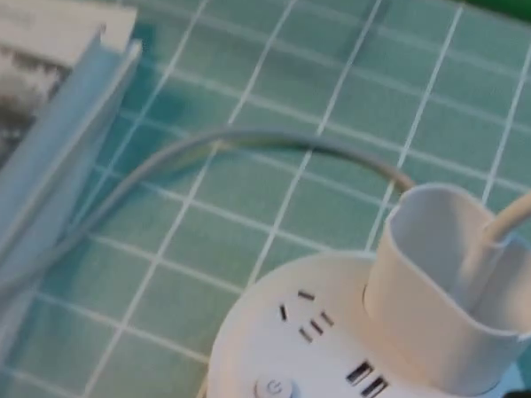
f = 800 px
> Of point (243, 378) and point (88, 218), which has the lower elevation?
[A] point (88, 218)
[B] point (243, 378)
[A] point (88, 218)
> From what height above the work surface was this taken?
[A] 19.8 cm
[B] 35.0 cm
[B] 35.0 cm
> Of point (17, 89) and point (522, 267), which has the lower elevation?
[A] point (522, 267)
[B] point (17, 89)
[B] point (17, 89)
